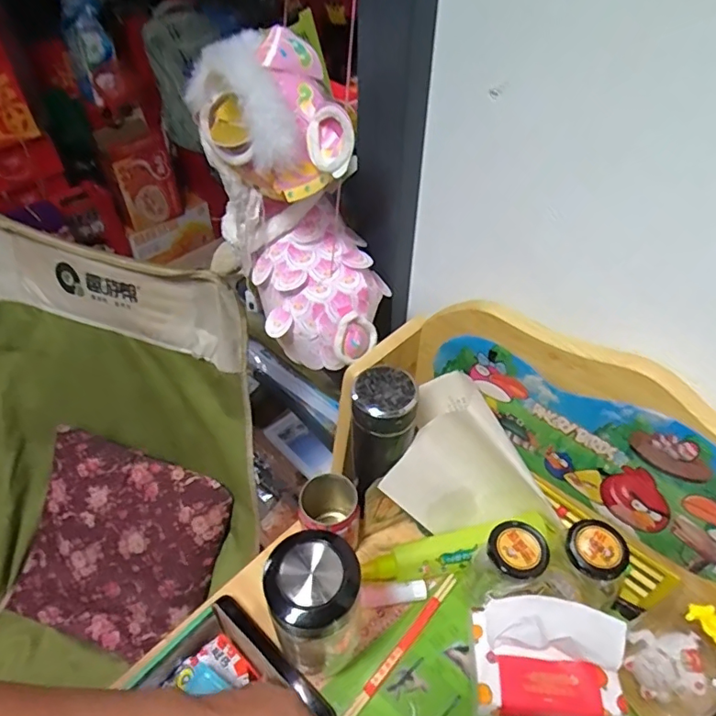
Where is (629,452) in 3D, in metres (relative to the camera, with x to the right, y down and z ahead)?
(0.235, 0.082, 0.464)

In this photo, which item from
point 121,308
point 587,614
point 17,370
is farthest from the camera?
point 17,370

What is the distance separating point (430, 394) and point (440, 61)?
313 mm

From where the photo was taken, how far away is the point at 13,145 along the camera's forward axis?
184.6cm

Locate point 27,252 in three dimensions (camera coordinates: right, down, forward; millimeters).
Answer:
(-543, -173, 881)

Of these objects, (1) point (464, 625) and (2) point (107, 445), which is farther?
(2) point (107, 445)

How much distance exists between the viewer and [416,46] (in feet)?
1.441

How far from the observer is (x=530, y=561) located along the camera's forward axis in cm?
48.5

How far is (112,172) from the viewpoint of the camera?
2.035m

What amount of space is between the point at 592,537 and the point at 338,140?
42.8 cm

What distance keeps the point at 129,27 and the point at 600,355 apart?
1.737 meters

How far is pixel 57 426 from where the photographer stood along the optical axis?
101.8 centimetres

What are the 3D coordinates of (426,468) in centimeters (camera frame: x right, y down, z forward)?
(7.2, 11.6, 56.4)

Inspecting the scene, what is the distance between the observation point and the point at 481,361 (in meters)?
0.539

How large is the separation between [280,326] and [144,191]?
5.966 feet

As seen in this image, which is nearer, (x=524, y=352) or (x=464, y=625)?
(x=524, y=352)

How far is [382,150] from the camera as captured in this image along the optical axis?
515mm

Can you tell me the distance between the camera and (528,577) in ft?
1.597

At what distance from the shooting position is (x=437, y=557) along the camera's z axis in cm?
56.9

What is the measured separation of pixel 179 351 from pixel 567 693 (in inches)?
25.99

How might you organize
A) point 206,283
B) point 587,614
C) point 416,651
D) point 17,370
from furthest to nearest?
point 17,370
point 206,283
point 416,651
point 587,614

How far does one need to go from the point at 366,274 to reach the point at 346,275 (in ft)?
0.075

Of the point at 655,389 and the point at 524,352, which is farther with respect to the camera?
the point at 524,352
